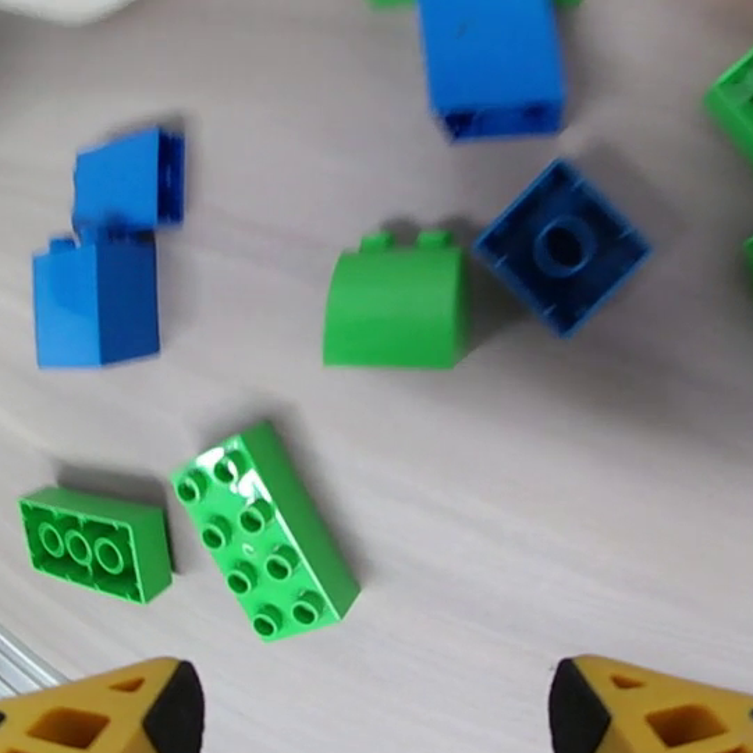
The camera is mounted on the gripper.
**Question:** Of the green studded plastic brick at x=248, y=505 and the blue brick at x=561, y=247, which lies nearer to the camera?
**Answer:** blue brick

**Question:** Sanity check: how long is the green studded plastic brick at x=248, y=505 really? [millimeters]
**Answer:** 61

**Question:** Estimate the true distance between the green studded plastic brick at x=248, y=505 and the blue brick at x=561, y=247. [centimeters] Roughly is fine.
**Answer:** 11

